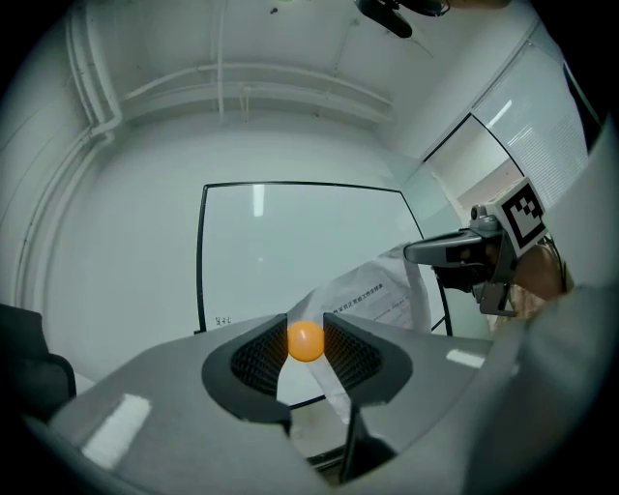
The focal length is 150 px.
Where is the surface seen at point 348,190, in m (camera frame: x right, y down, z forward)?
(0.219, -0.298, 0.758)

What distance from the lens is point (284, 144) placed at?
1295 mm

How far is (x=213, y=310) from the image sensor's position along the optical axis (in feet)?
1.28

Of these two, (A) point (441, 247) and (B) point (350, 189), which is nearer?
(A) point (441, 247)

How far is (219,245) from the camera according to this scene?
1.544 feet

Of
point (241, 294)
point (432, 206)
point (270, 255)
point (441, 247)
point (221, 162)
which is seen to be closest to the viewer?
point (441, 247)

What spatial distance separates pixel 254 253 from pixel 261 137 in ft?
4.57

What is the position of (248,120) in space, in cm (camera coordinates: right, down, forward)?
(-72.0, -148.7, 134.7)

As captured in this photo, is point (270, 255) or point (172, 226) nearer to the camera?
point (270, 255)

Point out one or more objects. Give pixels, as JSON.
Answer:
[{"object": "small orange ball-shaped magnet", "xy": [307, 341]}, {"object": "sheet", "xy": [372, 299]}]

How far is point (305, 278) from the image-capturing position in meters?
0.51

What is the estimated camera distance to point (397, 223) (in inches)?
30.88

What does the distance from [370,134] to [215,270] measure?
295.4 centimetres

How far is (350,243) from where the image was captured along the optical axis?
628mm

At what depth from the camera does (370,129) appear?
213.9 centimetres

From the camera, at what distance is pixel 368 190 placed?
2.667ft

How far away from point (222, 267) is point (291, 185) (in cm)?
46.7

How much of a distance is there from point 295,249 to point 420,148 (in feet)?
7.68
